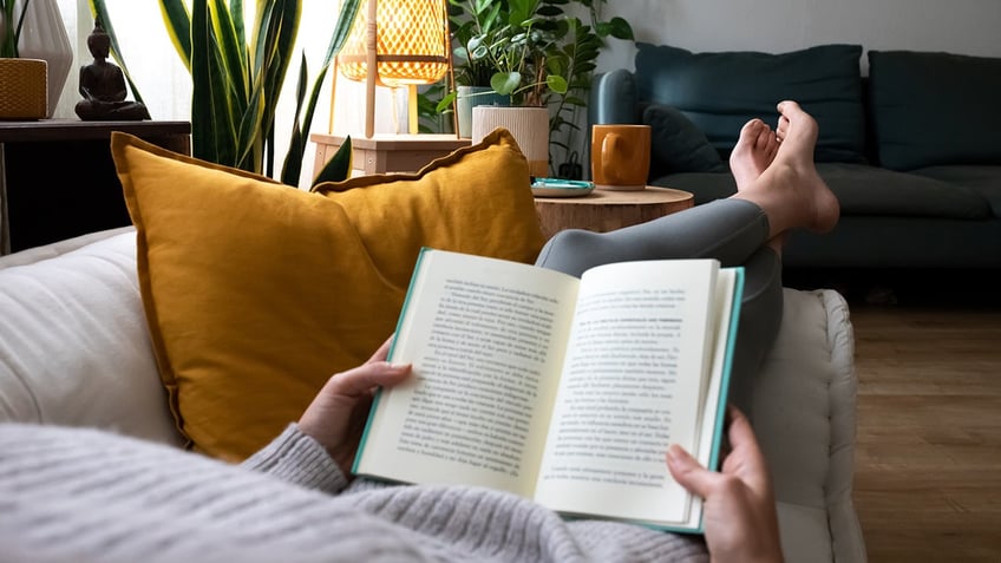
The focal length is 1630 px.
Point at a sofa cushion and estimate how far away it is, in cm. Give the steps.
Pixel: (295, 272)
Edges: (150, 328), (525, 183)
Apparent size = √((525 - 150)² + (328 - 183)²) = 402 px
True size ≈ 40.8 cm
Distance = focal length × true size / apparent size = 1630 × 40.8 / 402 = 165.4 cm
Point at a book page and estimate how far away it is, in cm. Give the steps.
Pixel: (630, 391)
Edges: (597, 514), (663, 261)
Apparent size = √((663 - 597)² + (514 - 261)²) = 261 px
True size ≈ 22.1 cm
Distance = focal length × true size / apparent size = 1630 × 22.1 / 261 = 138.0 cm
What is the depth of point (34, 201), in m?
2.218
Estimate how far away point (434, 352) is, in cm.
146.2
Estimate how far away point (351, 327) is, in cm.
166.9
